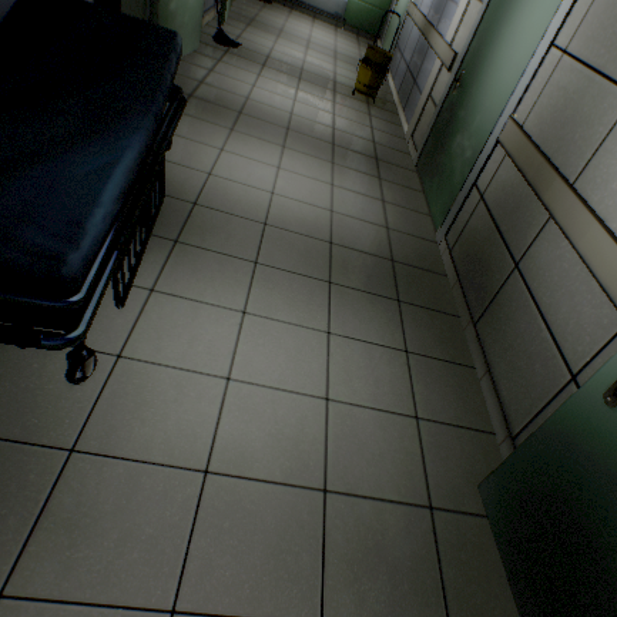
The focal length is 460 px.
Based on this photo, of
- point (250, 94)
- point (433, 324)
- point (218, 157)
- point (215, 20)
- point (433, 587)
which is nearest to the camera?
point (433, 587)

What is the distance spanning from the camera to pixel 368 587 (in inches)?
65.3

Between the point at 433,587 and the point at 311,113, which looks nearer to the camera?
the point at 433,587

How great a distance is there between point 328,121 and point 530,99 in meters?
2.87

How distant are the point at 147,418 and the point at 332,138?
4.03 meters

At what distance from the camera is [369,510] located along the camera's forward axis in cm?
190

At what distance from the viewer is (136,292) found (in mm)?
2507

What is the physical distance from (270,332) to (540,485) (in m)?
1.52

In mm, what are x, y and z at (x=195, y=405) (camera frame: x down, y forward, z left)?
(439, 2073, 496)

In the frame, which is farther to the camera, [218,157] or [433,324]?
[218,157]

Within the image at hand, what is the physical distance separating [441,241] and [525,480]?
249cm

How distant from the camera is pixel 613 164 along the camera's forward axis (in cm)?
210

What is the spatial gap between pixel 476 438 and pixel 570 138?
174 centimetres

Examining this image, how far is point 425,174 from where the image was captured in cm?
482

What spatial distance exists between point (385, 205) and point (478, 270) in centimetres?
135

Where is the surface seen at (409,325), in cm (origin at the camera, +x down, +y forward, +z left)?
(12, 296, -68)

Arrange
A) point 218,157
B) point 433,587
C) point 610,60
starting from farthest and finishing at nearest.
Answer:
point 218,157
point 610,60
point 433,587

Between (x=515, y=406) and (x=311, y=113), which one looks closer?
(x=515, y=406)

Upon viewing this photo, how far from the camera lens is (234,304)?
265 centimetres

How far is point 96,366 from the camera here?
6.86 ft

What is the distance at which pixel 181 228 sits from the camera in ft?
10.0

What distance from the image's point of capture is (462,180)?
381cm

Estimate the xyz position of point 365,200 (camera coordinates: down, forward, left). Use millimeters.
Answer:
(-982, 4196, -537)
